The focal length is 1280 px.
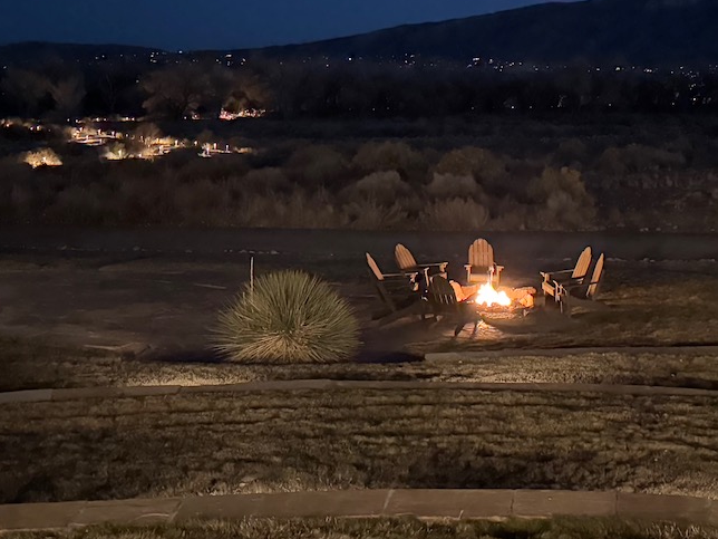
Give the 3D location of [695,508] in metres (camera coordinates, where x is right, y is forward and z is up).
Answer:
(1.87, 7.16, -1.33)

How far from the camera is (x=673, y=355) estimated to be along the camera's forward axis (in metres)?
11.6

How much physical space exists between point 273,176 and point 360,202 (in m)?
4.07

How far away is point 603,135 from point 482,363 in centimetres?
3613

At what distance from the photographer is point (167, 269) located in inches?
713

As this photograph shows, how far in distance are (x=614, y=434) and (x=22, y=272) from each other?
1100cm

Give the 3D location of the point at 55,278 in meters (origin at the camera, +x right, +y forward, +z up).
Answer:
(-3.90, 17.32, -0.08)

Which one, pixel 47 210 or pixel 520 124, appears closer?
pixel 47 210

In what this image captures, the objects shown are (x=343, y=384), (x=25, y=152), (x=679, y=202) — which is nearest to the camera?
(x=343, y=384)

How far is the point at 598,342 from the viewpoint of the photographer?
12.6m

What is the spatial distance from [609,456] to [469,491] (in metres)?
1.45

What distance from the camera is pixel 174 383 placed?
10965mm

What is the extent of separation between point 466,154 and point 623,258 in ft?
45.2

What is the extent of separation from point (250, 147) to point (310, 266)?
25.8m

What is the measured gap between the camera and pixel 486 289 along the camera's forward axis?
14.2 meters

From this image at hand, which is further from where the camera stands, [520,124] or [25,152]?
[520,124]

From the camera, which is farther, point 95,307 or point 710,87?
point 710,87

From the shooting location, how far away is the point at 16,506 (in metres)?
7.39

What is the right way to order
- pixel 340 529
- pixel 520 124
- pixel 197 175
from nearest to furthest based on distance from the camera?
pixel 340 529 → pixel 197 175 → pixel 520 124

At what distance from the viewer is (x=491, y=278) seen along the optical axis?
46.8 ft

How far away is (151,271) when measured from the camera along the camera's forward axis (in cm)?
1792

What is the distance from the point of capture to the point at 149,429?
9.45 m

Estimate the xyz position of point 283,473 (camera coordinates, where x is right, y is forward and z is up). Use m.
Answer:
(-0.45, 8.22, -1.25)
